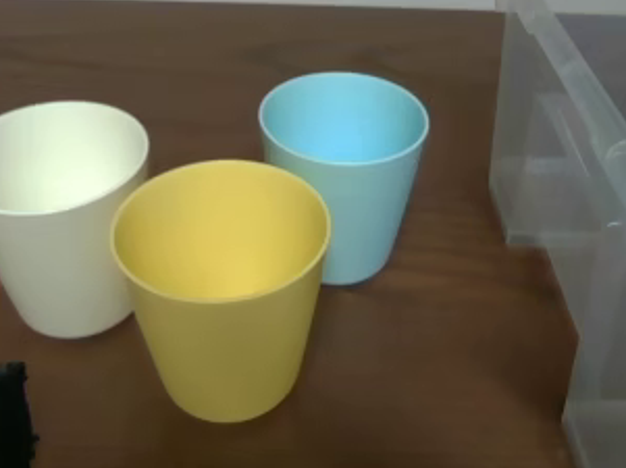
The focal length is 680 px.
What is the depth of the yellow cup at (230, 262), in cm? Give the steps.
Real size: about 10.1 cm
Endpoints: (197, 164), (279, 402)
Size in the image = sqrt((279 - 197)^2 + (402 - 164)^2) = 252 px
Distance from the camera = focal length * real size / size in the image = 680 * 10.1 / 252 = 27.3 cm
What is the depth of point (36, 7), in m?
0.575
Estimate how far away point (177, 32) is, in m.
0.551
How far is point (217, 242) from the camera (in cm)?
28.2
